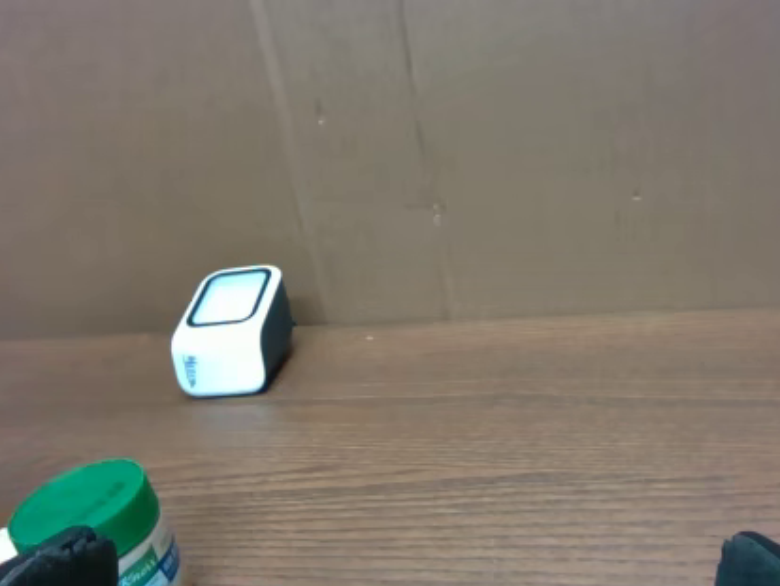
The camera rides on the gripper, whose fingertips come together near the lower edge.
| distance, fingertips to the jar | 27.5 centimetres. |
